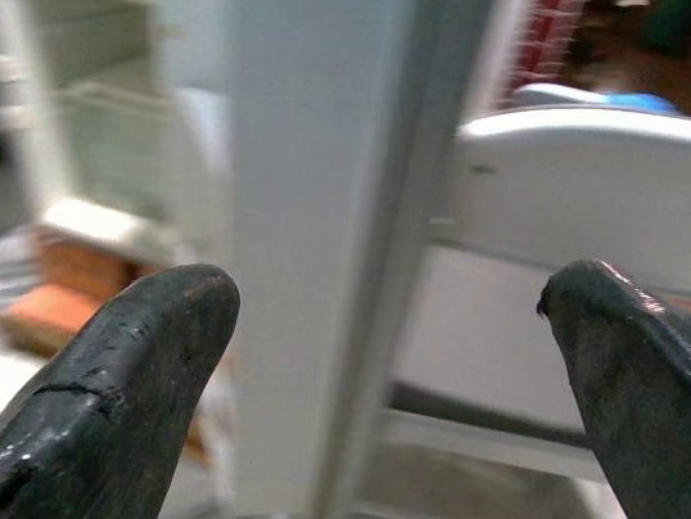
Measured from the camera, the closer of pixel column 37, row 148 and pixel column 437, row 422 is pixel column 437, row 422.
The camera sees pixel column 349, row 4 at a depth of 22.2 cm.
Pixel column 373, row 76 appears at a camera distance of 24.0 cm.
Pixel column 276, row 253 lies at roughly 30.3 cm from the camera.
Pixel column 276, row 253 and pixel column 437, row 422 sit about 28.1 cm from each other.
In this image, the depth of pixel column 348, row 116 is roughly 25.3 cm.
